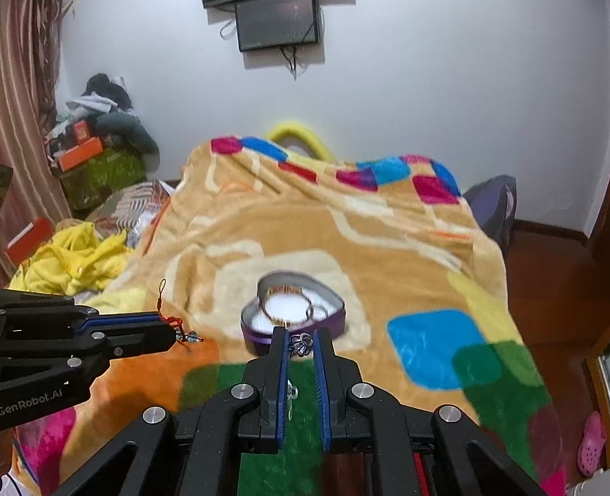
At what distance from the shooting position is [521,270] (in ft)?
3.747

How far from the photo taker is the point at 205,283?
1.130 feet

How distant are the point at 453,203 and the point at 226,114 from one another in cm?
128.8

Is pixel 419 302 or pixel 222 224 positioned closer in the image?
pixel 419 302

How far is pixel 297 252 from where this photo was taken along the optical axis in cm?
38.0

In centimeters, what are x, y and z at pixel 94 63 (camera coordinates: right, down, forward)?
(-142.6, -131.9, 123.2)

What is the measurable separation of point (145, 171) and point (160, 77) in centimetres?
67.7

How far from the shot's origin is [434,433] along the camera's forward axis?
59 mm

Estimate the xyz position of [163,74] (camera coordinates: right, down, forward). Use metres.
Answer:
(-0.812, -1.041, 1.289)

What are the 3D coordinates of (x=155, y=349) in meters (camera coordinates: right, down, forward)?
(-0.082, 0.055, 0.132)

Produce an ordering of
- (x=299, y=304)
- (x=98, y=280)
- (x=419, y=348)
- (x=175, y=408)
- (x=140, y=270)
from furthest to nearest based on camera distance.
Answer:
(x=98, y=280) > (x=140, y=270) > (x=299, y=304) > (x=419, y=348) > (x=175, y=408)

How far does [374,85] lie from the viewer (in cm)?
119.0

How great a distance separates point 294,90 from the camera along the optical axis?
1.283 metres

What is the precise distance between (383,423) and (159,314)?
0.143 m

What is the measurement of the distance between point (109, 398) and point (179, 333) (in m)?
0.123

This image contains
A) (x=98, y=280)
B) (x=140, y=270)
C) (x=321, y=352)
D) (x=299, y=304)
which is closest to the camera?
(x=321, y=352)

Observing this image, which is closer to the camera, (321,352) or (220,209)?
(321,352)

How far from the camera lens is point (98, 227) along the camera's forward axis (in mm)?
912

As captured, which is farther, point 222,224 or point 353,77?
point 353,77

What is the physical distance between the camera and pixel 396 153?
1373mm

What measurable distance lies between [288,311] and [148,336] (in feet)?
0.547

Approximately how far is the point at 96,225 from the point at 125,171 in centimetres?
73.1

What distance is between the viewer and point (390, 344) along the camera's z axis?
10.07 inches
